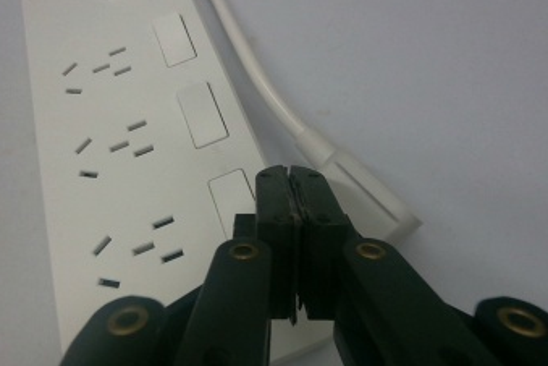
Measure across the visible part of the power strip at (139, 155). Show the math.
True span ≈ 8.7 cm
Edges: (41, 167), (253, 142)
Span in pixels = √((253 − 41)² + (167 − 142)²) = 213 px
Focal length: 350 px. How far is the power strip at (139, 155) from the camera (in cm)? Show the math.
Distance = focal length × true span ÷ span in pixels = 350 × 8.7 ÷ 213 = 14.3 cm
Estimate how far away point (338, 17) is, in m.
0.186
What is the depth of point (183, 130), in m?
0.139
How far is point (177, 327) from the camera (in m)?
0.062
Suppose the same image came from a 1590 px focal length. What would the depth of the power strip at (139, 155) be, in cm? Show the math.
Distance = focal length × true span ÷ span in pixels = 1590 × 8.7 ÷ 213 = 64.9 cm
